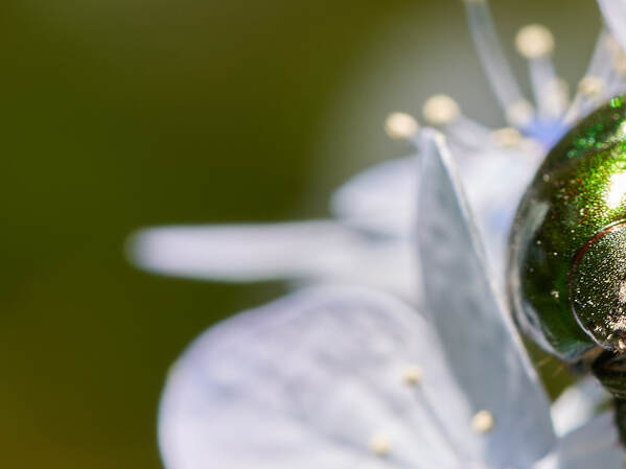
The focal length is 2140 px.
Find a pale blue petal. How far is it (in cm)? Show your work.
Location: (478, 317)
Endpoints: (422, 134), (526, 461)
Size in the image = sqrt((526 - 422)^2 + (461 - 134)^2) = 343 px
Physical size: about 1.0 cm
Depth = focal length * physical size / size in the image = 2140 * 1.0 / 343 = 6.2 cm
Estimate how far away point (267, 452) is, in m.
0.068
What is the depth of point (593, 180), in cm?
5.9
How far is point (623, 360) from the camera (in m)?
0.058
